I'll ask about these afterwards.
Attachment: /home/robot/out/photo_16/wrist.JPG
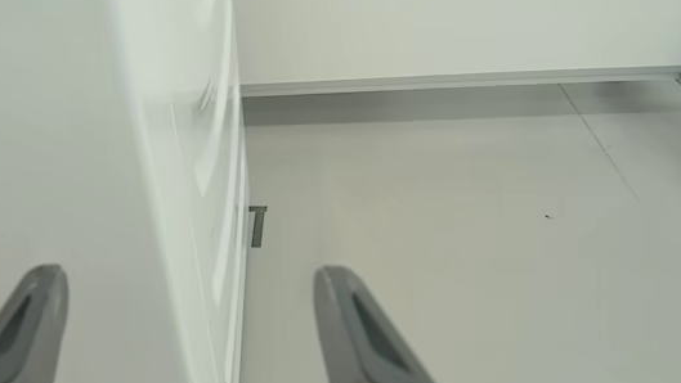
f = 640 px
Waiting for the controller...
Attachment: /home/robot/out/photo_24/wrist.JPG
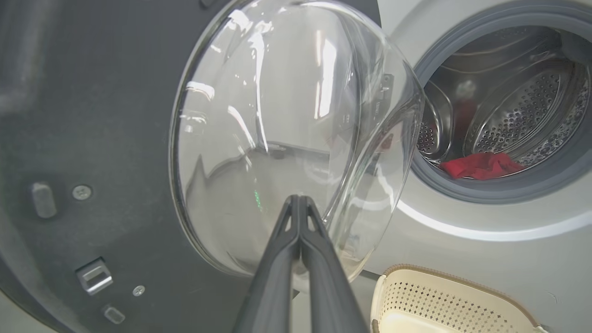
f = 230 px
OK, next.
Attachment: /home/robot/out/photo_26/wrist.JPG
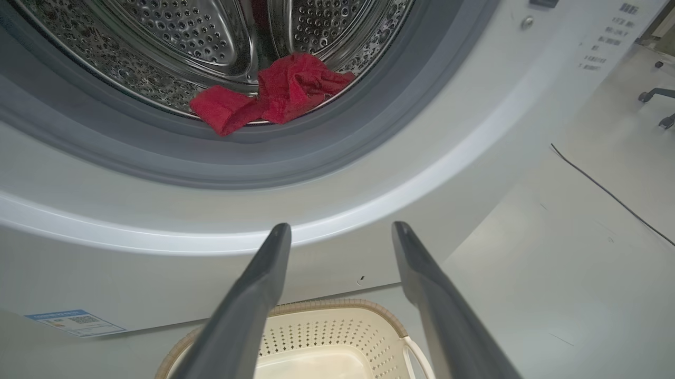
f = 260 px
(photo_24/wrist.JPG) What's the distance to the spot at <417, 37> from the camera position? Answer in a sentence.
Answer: Along the camera's viewing axis, the spot at <417, 37> is 35.2 cm out.
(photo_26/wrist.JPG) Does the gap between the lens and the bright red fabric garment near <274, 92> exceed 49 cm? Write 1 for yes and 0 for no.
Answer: 0
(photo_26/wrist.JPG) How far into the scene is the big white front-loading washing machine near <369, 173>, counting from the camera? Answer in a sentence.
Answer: In camera coordinates, the big white front-loading washing machine near <369, 173> has a depth of 23.0 cm.
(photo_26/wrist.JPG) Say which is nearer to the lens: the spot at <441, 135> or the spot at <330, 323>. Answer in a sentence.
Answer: Between the spot at <330, 323> and the spot at <441, 135>, the nearer to the camera turns out to be the spot at <441, 135>.
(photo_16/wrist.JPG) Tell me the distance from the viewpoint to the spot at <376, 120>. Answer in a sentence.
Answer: In camera coordinates, the spot at <376, 120> has a depth of 93.8 cm.
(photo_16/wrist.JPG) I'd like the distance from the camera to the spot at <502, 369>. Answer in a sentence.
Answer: From where the picture was taken, the spot at <502, 369> is about 59.2 cm away.
